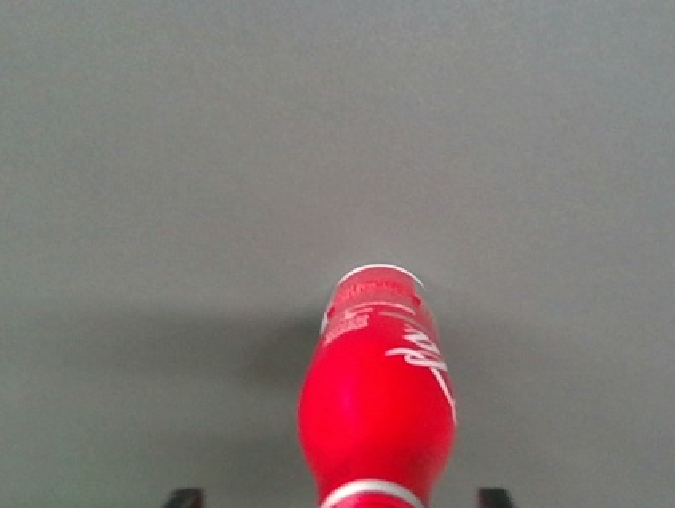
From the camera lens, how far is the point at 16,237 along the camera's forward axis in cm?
30.6

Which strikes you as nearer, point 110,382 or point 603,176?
point 603,176

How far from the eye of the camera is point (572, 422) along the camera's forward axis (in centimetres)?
31.2

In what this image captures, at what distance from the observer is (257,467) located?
0.33 m

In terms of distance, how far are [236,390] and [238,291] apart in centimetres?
5.3

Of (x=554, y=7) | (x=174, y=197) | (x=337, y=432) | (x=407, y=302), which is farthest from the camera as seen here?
(x=174, y=197)

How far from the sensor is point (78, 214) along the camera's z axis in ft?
0.99

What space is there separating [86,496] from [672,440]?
0.32 metres

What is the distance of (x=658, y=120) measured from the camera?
0.916ft

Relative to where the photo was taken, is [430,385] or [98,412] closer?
[430,385]

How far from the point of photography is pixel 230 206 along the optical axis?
297 millimetres

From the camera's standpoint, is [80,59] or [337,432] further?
[80,59]

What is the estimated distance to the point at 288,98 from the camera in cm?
28.5

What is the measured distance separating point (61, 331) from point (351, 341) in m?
0.19

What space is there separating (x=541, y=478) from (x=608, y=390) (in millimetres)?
61

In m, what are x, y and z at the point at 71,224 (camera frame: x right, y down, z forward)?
(-0.127, -0.014, 0.303)

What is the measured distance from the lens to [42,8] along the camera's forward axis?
282mm

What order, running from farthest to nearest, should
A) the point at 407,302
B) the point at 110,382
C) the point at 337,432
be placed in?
the point at 110,382 → the point at 407,302 → the point at 337,432

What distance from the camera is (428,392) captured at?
16.9 cm

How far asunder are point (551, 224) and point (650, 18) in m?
0.10

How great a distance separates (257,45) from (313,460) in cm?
19.3

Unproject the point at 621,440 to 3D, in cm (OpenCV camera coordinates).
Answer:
(15.2, 9.9, 31.3)

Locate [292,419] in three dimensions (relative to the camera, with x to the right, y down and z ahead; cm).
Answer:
(-2.3, 8.7, 31.9)
